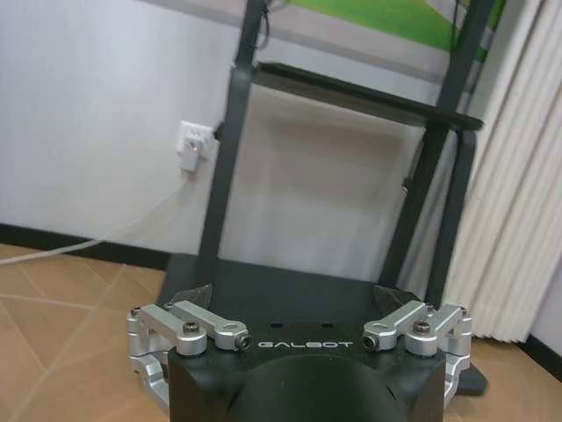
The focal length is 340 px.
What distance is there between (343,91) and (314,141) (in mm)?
314

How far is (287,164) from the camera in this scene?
3.196ft

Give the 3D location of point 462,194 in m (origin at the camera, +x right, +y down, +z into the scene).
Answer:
(0.419, -0.044, 0.771)

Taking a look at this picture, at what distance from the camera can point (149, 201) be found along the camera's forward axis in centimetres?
96.0

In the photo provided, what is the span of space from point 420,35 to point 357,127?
28.7 centimetres

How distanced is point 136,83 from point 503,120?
933 millimetres

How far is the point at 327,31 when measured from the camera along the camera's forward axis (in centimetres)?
88.9

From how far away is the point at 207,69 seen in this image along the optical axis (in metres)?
0.883

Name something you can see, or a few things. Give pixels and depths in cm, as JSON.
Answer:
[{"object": "TV stand", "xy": [262, 290], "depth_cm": 86.1}]

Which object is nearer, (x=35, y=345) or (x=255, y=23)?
(x=35, y=345)

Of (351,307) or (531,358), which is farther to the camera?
(531,358)

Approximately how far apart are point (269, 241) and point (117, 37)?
66.3 cm

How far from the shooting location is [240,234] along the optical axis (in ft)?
3.321

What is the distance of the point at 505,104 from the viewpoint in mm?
850

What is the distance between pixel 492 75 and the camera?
86.3 cm

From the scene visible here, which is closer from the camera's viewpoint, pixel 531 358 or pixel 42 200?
pixel 42 200

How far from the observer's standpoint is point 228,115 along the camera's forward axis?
65.7 cm

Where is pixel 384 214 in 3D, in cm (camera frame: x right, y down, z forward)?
(32.9, 0.2, 105.0)
